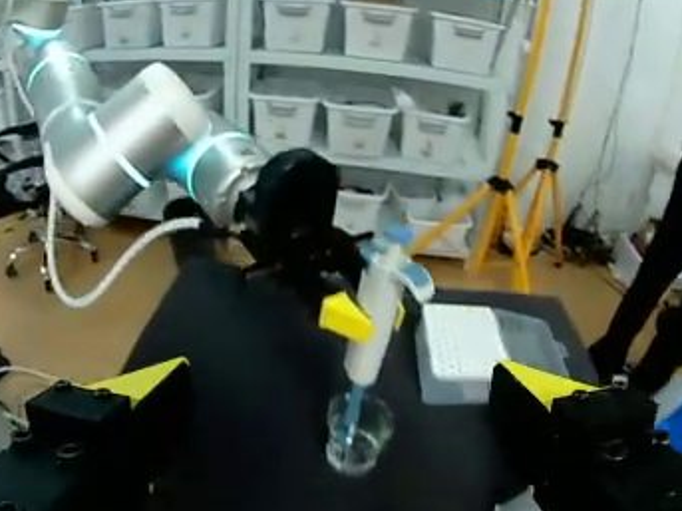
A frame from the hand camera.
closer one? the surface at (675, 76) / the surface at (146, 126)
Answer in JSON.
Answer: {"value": "surface at (146, 126)"}
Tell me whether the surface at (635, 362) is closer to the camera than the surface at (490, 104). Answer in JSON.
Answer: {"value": true}
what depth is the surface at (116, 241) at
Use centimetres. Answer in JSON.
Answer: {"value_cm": 197}
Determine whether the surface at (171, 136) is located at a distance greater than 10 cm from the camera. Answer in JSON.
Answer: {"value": true}
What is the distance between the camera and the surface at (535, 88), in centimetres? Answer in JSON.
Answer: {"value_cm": 193}
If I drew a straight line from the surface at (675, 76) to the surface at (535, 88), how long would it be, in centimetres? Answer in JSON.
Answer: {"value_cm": 104}
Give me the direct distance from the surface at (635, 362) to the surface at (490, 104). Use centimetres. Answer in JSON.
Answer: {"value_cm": 148}
